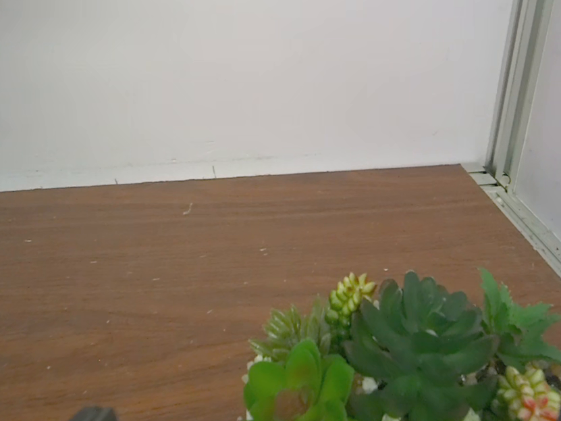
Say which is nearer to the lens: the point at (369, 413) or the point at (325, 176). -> the point at (369, 413)
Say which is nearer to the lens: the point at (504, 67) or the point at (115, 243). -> the point at (115, 243)
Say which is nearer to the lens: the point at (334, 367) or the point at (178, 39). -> the point at (334, 367)
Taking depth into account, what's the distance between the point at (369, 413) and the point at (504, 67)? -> 43.5 cm
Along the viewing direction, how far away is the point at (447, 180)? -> 48.2 cm
